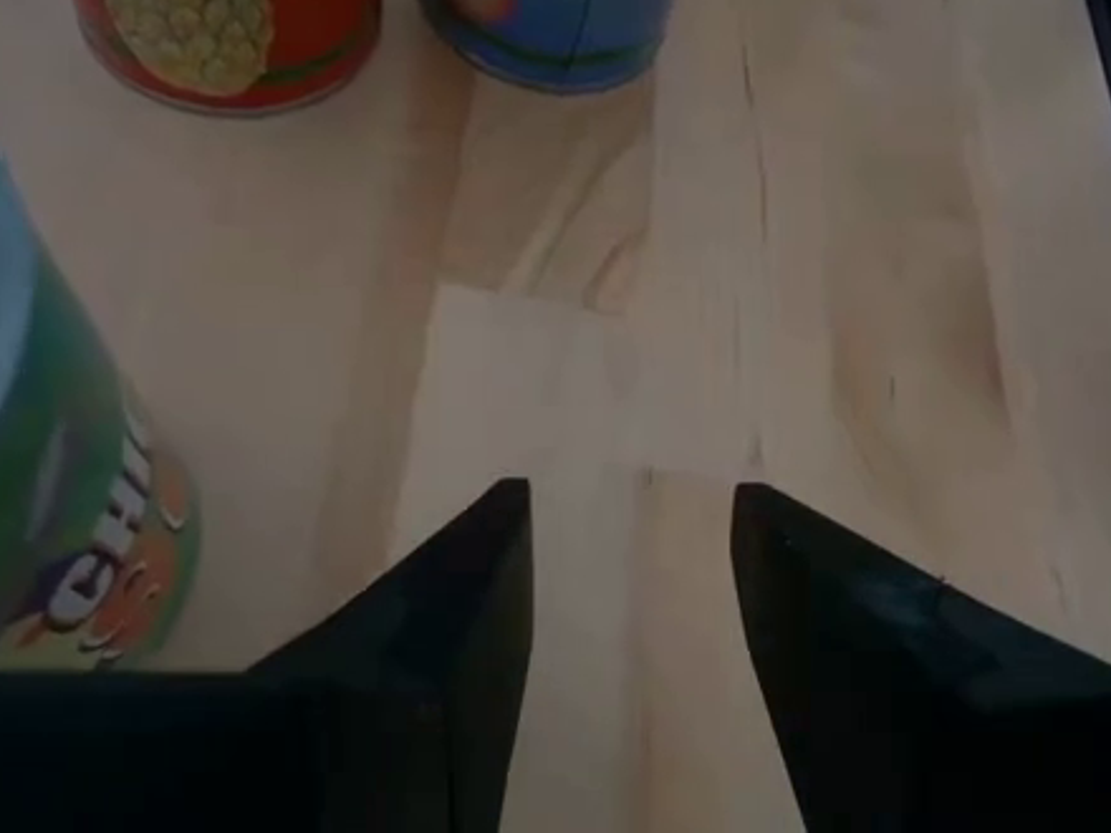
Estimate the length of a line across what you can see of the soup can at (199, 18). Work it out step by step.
Actual size ≈ 6.1 cm
Endpoints: (79, 18), (377, 18)
Size in the image = 377 - 79 = 298 px
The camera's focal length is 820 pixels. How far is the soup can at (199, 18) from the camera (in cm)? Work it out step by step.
Depth = focal length * actual size / size in the image = 820 * 6.1 / 298 = 16.8 cm
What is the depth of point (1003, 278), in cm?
21.7
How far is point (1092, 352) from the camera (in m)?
0.21
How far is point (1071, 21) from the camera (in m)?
0.27
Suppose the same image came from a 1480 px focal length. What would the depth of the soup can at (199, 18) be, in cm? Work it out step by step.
Depth = focal length * actual size / size in the image = 1480 * 6.1 / 298 = 30.3 cm
